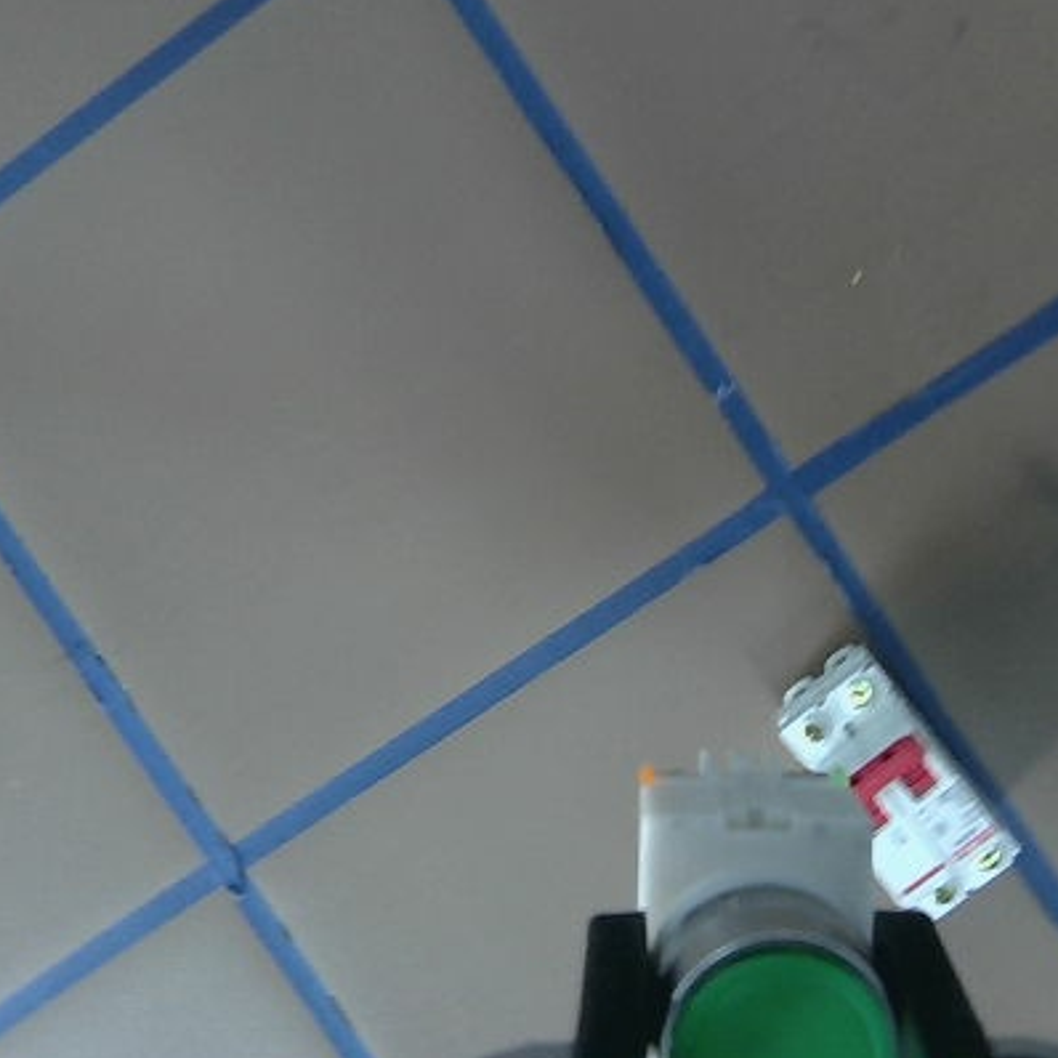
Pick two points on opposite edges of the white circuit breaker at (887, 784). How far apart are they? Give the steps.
Physical size ≈ 8.2 cm
Endpoints: (806, 677), (972, 895)
Size in pixels = √((972 − 806)² + (895 − 677)²) = 274 px
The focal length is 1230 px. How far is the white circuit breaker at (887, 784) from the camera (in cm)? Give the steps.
Depth = focal length × physical size ÷ size in pixels = 1230 × 8.2 ÷ 274 = 36.8 cm
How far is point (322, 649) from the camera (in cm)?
43.1
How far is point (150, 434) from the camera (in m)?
0.43
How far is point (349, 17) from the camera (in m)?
0.41
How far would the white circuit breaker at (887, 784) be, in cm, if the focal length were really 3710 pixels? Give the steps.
Depth = focal length × physical size ÷ size in pixels = 3710 × 8.2 ÷ 274 = 111.0 cm
